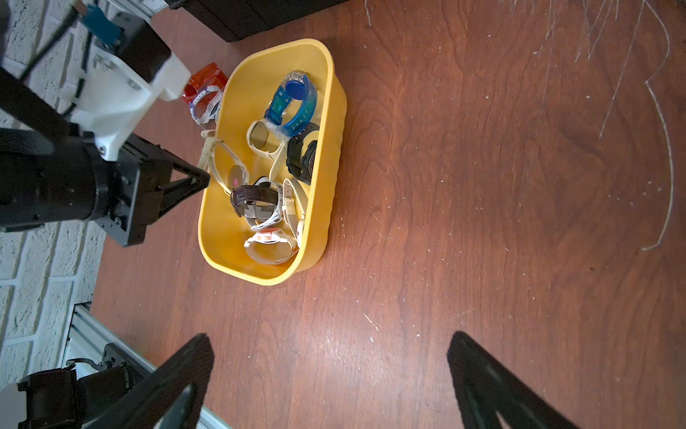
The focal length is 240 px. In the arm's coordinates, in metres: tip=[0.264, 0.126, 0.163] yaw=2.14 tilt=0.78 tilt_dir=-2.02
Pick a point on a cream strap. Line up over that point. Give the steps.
Cream strap: pixel (294, 192)
Spot straight below the gripper: (408, 296)
Error right in the picture ≈ -0.139 m
Error up in the picture ≈ 0.110 m
Picture right, in the arm's axes = (cos(yaw), sin(yaw)) = (cos(2.14), sin(2.14)) = (-0.539, 0.842)
Picture up, in the arm's axes = (-sin(yaw), cos(yaw)) = (-0.842, -0.539)
Move = error right × picture right + error up × picture up = -0.139 × (-0.539, 0.842) + 0.110 × (-0.842, -0.539) = (-0.018, -0.176) m
New position = tip + move = (0.264, 0.126) + (-0.018, -0.176) = (0.246, -0.050) m
Distance to move = √((-0.018)² + (-0.176)²) = 0.177 m
Lined up to begin with (within 0.02 m)? 0.177 ≥ 0.02, so no
